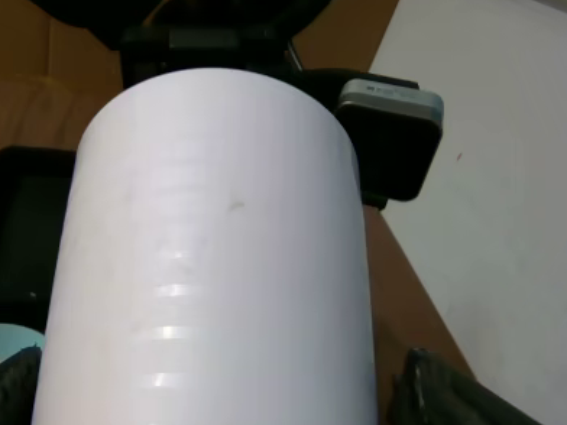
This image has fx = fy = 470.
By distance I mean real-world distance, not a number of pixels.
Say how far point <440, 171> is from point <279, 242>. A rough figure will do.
0.66 m
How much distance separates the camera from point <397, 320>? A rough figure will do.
0.61 m
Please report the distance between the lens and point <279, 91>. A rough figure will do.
0.10 m
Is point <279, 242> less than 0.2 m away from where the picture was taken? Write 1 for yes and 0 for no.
1
